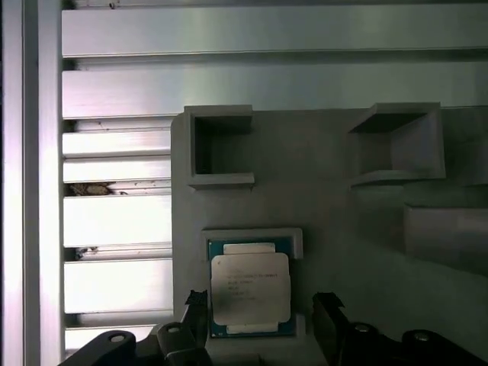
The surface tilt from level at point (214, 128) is 88°.
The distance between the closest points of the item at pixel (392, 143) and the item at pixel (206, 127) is 5.9 centimeters.
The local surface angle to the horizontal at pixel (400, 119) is 88°.
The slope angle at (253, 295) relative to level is 3°.
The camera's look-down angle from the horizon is 86°.
